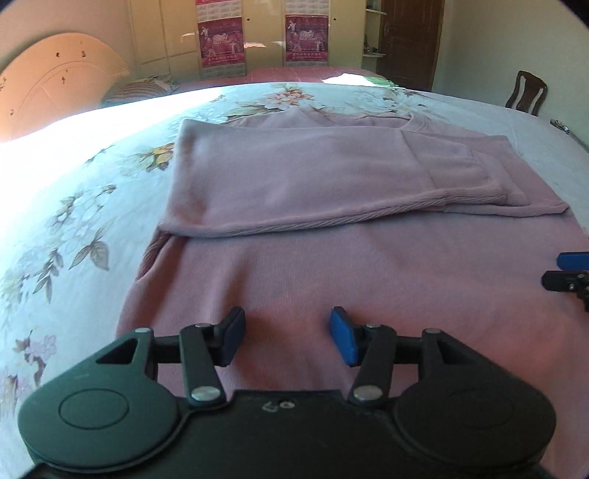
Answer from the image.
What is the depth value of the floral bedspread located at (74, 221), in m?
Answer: 0.232
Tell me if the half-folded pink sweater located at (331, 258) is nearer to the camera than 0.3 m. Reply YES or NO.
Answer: YES
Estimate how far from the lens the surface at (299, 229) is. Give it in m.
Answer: 0.208
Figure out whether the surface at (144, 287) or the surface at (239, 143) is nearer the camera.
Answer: surface at (144, 287)
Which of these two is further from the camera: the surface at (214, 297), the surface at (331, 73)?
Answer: surface at (331, 73)
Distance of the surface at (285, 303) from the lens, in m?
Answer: 0.166
